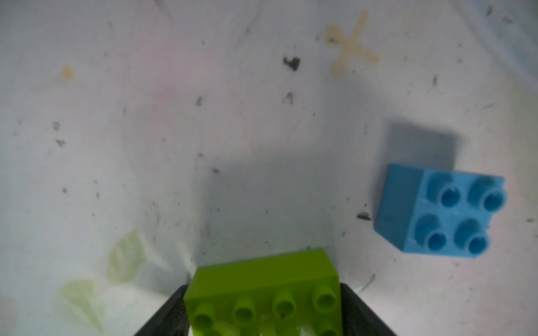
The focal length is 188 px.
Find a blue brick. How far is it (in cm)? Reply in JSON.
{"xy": [439, 209], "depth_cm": 7.2}
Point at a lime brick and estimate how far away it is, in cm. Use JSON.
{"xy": [256, 269], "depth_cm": 8.4}
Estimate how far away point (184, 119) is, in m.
0.08
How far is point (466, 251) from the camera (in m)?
0.07
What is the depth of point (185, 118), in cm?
7.9
